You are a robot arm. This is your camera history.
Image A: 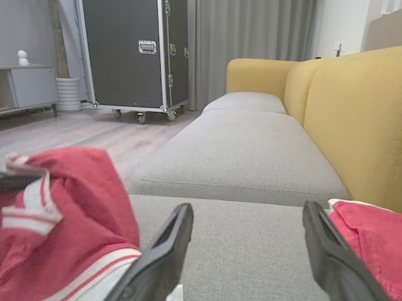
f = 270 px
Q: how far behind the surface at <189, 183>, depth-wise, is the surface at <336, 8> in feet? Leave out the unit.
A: 5.4
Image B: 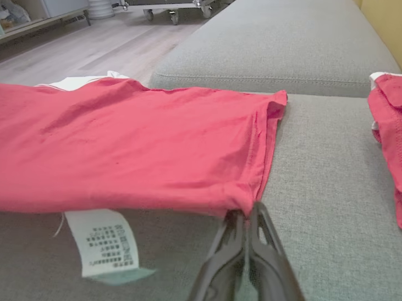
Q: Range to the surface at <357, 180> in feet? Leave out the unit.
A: 0.7
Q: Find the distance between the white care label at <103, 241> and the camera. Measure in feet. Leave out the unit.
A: 0.5
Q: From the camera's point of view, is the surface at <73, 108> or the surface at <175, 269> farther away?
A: surface at <73, 108>
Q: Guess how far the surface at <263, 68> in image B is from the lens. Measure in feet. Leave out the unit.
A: 1.8
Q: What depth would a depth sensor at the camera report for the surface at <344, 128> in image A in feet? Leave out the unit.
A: 2.5
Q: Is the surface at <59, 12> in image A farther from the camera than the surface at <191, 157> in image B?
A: yes
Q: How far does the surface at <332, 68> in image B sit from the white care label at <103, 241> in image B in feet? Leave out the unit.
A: 1.7
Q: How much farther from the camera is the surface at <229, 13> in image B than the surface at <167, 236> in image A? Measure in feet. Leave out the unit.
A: 2.7
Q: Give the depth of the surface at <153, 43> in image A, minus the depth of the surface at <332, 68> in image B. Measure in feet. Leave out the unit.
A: 6.8
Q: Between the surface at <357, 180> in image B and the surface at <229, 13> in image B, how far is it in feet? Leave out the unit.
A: 2.8
